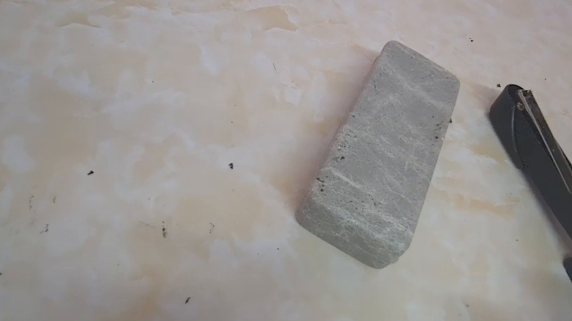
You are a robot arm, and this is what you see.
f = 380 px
[request] Quick one: is the grey speckled block under 90mm wide?
A) No
B) Yes
[reply] B
